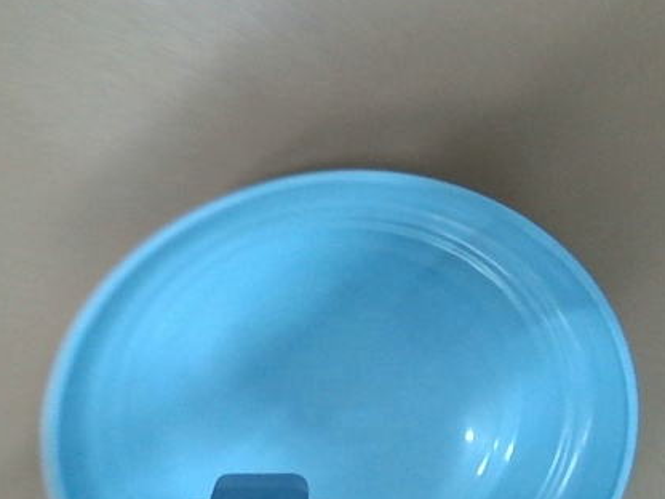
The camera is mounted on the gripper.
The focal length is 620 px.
Tell me how far into the scene the blue plate at (339, 379) sits, measured from the camera. Answer in a sentence. Answer: The photo places the blue plate at (339, 379) at a depth of 21.5 cm.
Let me know the depth of the surface at (373, 347). Answer in a sentence. Answer: The surface at (373, 347) has a depth from the camera of 21.3 cm.
If I drew a straight line from the surface at (373, 347) to the blue plate at (339, 379), how long would it be? Reply in plain English. Answer: Straight-line distance, the surface at (373, 347) to the blue plate at (339, 379): 1.7 cm.
How far off is the surface at (533, 75) from whoever took this picture? Answer in a sentence. Answer: The estimated depth of the surface at (533, 75) from the camera is 20.1 cm.
Of the two, the surface at (654, 392) and the surface at (58, 63), which one is farther back? Answer in a sentence. Answer: Between the surface at (654, 392) and the surface at (58, 63), the more distant from the lens is the surface at (654, 392).
Give the depth of the surface at (398, 179) relative to the camera. Tell me briefly. Answer: The surface at (398, 179) is at a depth of 18.0 cm.
Estimate the distance from the camera to the surface at (88, 475). Answer in a sentence. Answer: The distance from the camera to the surface at (88, 475) is 20.4 cm.
Say how far the surface at (654, 392) is from the surface at (88, 475). Answer in a sentence. Answer: distance from the surface at (654, 392) to the surface at (88, 475) is roughly 20.9 cm
